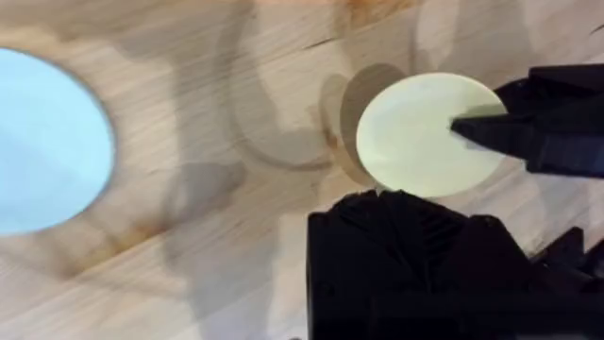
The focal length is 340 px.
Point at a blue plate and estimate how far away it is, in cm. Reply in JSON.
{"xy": [42, 142], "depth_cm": 21.9}
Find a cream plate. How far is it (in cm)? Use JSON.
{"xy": [426, 132], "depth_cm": 26.4}
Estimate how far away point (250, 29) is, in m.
0.26
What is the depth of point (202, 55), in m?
0.25
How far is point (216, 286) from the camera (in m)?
0.30
